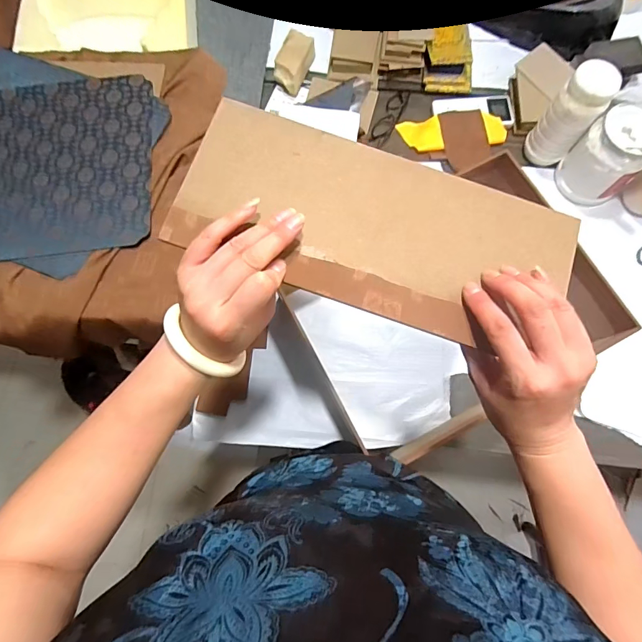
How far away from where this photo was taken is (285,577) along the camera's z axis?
201mm

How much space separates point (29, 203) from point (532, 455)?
27.59 inches

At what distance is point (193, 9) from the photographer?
0.887 metres

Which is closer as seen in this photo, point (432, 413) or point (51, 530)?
point (51, 530)

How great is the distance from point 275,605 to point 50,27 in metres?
1.098

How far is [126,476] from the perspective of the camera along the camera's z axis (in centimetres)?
31.7

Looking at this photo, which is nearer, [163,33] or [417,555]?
[417,555]

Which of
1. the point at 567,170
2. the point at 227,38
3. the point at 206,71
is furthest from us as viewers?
the point at 227,38

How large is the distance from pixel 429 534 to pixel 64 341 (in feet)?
1.760

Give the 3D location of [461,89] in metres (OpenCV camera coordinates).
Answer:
(0.290, -0.480, 0.823)

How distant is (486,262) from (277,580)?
0.862ft

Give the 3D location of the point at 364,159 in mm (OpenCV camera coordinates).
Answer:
(36, -132, 324)

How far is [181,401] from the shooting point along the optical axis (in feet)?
1.075

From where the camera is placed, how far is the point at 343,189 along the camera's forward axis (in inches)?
12.64

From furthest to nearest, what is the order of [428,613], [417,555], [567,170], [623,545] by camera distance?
1. [567,170]
2. [623,545]
3. [417,555]
4. [428,613]

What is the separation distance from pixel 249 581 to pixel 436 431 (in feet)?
1.706

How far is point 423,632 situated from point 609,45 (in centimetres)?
104.6

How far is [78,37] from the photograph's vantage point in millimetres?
784

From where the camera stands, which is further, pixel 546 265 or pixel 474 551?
pixel 546 265

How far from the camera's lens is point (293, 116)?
2.673 ft

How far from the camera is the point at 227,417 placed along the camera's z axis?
2.214ft

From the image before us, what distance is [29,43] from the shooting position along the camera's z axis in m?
0.787

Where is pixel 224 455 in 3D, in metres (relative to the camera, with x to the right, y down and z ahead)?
(-0.329, 0.456, 1.353)
